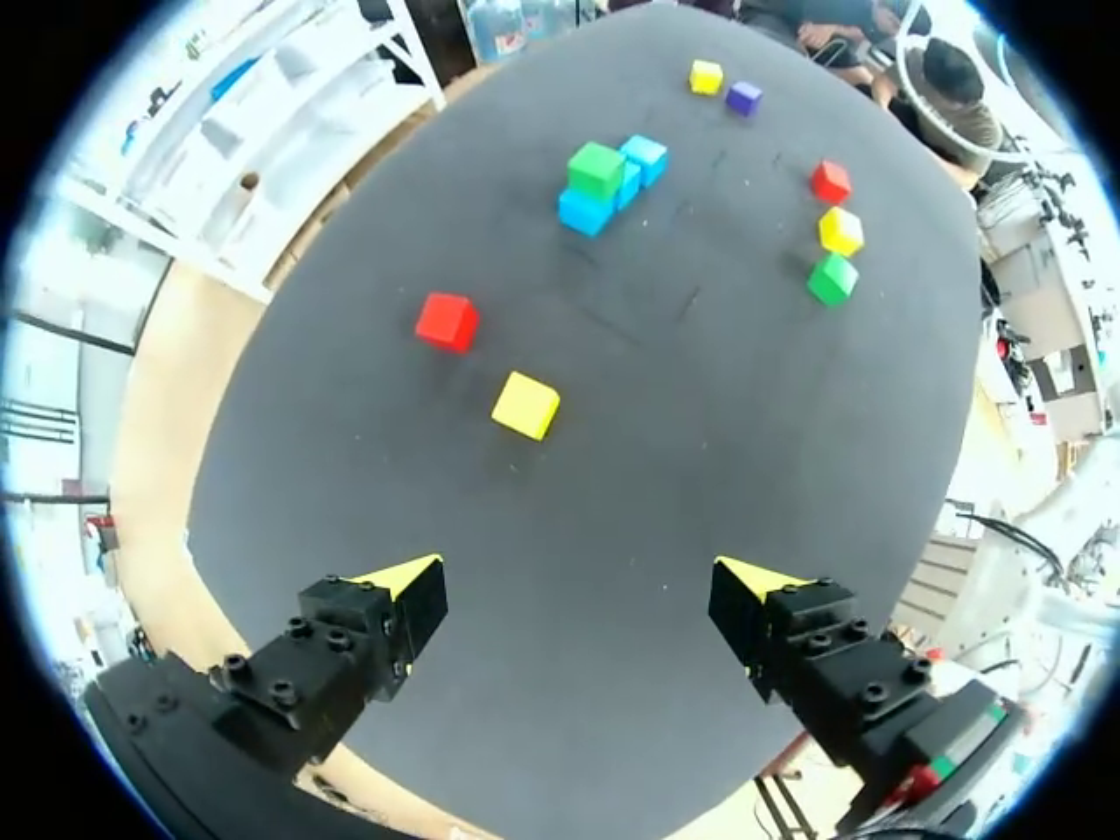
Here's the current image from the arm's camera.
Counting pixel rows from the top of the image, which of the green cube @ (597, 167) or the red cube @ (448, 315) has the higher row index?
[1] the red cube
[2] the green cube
1
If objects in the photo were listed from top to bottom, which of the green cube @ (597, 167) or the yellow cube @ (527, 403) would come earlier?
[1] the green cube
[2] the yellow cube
1
